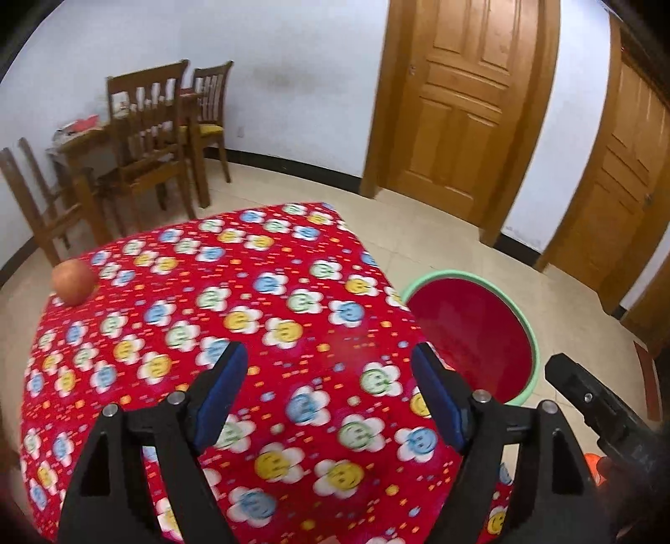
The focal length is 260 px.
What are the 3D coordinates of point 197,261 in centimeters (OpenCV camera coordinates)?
(-18.7, -2.2, 32.3)

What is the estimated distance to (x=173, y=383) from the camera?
7.87 inches

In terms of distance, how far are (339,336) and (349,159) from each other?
1.593 m

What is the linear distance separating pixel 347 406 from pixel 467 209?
1.776 metres

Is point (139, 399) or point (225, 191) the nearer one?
point (139, 399)

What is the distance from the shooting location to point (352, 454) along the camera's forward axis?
176 millimetres

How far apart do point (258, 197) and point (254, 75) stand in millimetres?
1002

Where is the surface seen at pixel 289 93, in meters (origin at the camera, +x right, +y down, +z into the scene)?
(-0.292, -1.270, 1.439)

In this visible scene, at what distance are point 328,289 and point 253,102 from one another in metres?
1.951

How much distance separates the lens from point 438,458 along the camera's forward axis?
0.171 m

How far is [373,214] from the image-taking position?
1.556m

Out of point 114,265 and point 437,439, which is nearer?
point 437,439

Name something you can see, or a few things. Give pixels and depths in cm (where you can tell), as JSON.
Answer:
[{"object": "small table", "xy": [196, 153], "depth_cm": 119.6}, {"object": "bin", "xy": [526, 331], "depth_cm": 32.0}, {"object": "apple", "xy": [73, 281]}, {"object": "red smiley-flower tablecloth", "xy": [251, 301], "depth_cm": 28.4}]

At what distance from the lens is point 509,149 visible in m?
1.199

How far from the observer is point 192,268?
1.030 ft

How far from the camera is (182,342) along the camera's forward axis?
23.4 cm

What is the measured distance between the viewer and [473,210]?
157.7 centimetres

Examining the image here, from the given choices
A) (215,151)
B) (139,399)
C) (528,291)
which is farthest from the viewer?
(215,151)
